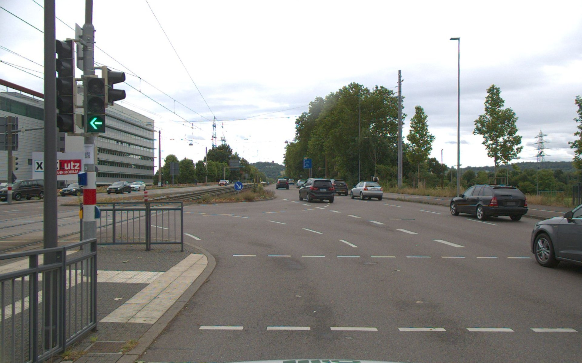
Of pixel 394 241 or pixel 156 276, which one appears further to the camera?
pixel 394 241

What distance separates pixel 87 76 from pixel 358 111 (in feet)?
198

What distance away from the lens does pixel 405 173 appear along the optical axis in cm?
6389

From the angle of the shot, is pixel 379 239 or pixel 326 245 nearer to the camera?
pixel 326 245

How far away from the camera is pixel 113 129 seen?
25.5ft

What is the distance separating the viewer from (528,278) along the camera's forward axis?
7.99 meters

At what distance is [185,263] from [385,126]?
2413 inches

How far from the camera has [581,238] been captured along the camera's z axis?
826cm

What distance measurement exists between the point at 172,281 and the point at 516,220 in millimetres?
16366

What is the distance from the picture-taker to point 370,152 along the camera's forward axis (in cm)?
6231

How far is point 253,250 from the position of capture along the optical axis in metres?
11.0

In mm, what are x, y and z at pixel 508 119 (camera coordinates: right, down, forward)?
(15080, -3977, 34625)

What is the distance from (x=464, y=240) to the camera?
43.6ft

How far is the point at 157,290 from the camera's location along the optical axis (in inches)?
268

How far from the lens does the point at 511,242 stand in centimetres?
1302

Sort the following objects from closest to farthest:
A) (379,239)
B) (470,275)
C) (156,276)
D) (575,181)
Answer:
(156,276), (470,275), (379,239), (575,181)

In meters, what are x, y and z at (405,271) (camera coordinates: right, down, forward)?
(1.93, 1.57, 8.65)

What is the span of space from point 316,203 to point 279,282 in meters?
24.5

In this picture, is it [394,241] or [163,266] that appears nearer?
[163,266]

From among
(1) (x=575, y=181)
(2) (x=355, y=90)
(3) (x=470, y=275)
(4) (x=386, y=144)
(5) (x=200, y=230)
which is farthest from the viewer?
(2) (x=355, y=90)

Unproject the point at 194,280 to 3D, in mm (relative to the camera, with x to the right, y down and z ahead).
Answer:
(-1564, 1501, 7550)

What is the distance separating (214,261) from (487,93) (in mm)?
31590

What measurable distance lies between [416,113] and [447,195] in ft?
35.0
